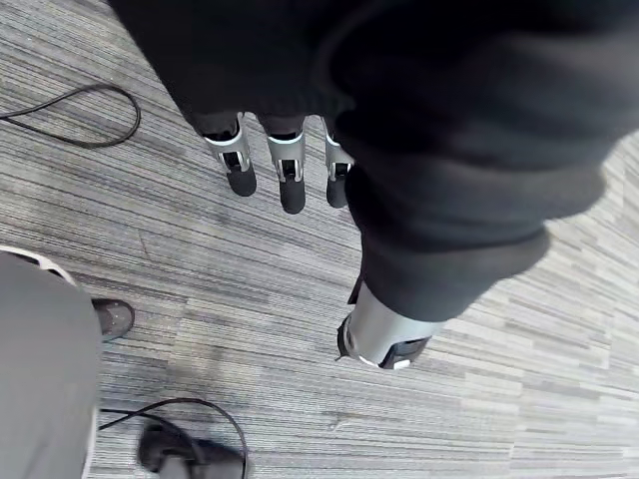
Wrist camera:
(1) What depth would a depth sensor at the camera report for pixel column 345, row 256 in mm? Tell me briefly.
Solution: The camera is 674 mm from pixel column 345, row 256.
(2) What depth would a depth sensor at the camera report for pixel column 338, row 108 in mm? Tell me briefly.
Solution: Around 72 mm.
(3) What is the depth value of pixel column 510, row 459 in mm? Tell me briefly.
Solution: Depth: 906 mm.
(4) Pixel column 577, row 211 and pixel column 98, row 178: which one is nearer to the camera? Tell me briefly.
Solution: Should be pixel column 577, row 211.
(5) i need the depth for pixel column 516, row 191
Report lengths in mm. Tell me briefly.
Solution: Around 65 mm.
